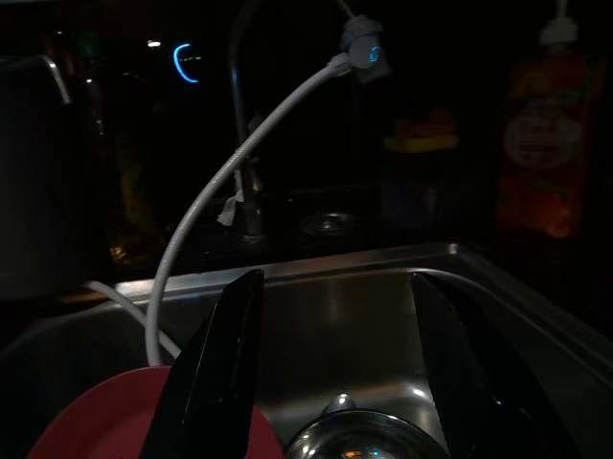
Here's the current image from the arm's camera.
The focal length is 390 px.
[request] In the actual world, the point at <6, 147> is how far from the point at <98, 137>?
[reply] 0.087 m.
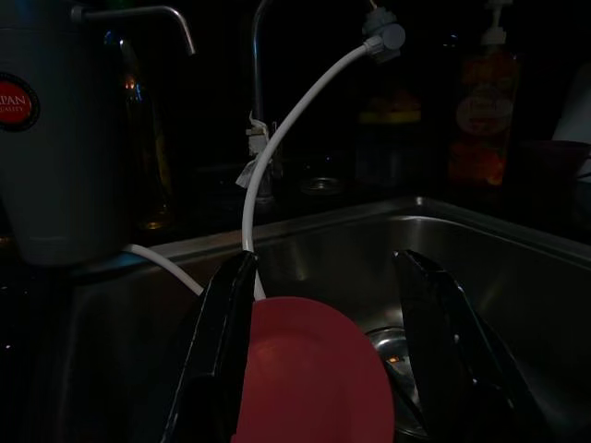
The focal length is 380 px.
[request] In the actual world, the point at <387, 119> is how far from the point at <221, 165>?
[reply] 0.262 m.
